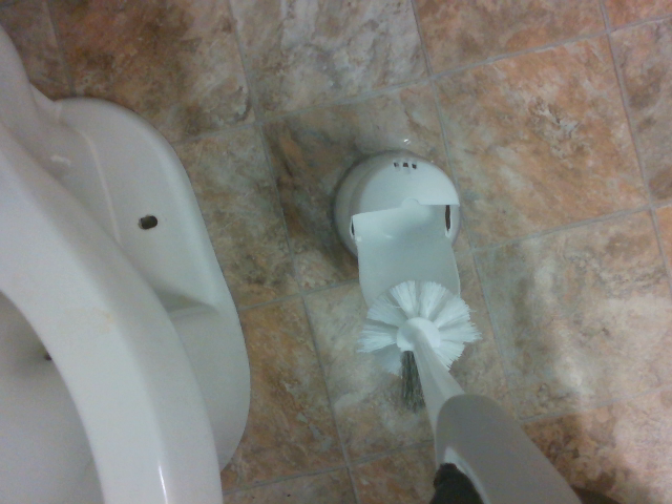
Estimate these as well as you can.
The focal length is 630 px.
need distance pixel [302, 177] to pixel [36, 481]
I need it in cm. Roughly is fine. The distance is about 39 cm.
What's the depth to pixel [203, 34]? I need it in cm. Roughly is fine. I'd estimate 70 cm.
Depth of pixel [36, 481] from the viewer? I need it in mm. Maybe 534 mm.
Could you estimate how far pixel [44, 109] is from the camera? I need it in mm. It's 664 mm away.
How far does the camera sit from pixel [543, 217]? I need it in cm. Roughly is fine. The depth is 70 cm.
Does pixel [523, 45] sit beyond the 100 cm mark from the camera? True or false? False
